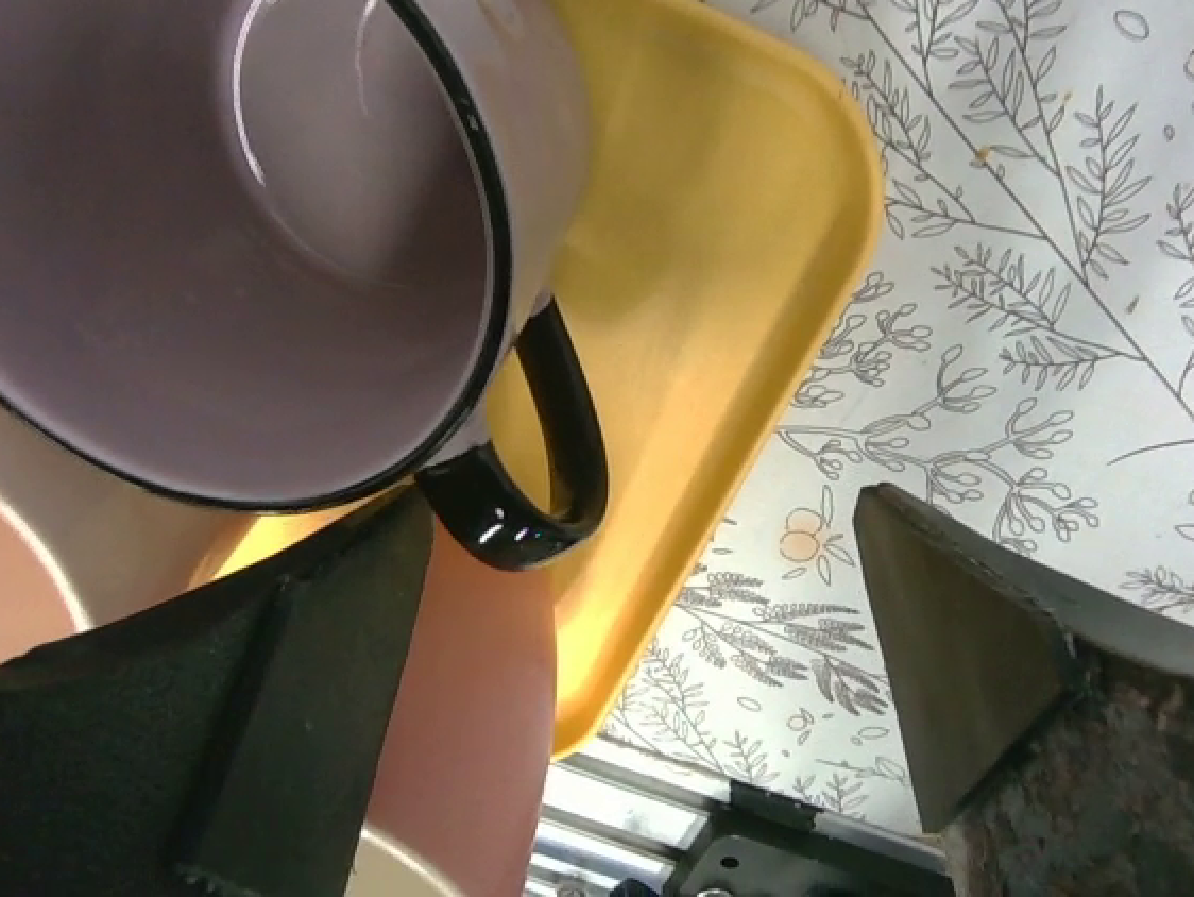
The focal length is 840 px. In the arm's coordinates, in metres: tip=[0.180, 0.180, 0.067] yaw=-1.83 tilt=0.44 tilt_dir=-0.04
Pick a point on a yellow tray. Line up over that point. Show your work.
Yellow tray: pixel (721, 239)
Going straight down, the gripper lands at: (671, 368)
Offset right in the picture: about 0.011 m
Offset up in the picture: about 0.032 m
Picture right, in the arm's axes = (cos(yaw), sin(yaw)) = (cos(-1.83), sin(-1.83)) = (-0.256, -0.967)
Picture up, in the arm's axes = (-sin(yaw), cos(yaw)) = (0.967, -0.256)
Move = offset right * picture right + offset up * picture up = 0.011 * (-0.256, -0.967) + 0.032 * (0.967, -0.256) = (0.028, -0.019) m
New position = tip + move = (0.180, 0.180) + (0.028, -0.019) = (0.208, 0.161) m
Distance to move = sqrt(0.028^2 + (-0.019)^2) = 0.034 m
Already lined up (within 0.02 m)? 0.034 >= 0.02, so no
